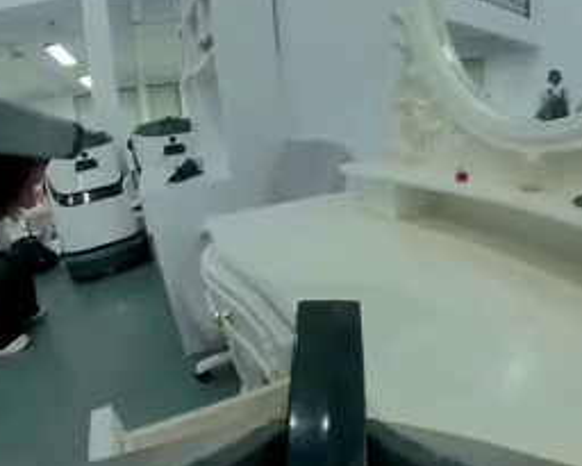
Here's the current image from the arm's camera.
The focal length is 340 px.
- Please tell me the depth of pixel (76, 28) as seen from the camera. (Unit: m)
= 3.375
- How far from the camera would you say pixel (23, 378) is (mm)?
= 1372
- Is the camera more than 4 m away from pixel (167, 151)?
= no
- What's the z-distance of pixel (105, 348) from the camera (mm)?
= 1584
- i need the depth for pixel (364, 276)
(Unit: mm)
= 437
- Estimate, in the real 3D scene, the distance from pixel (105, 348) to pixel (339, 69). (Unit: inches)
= 64.4
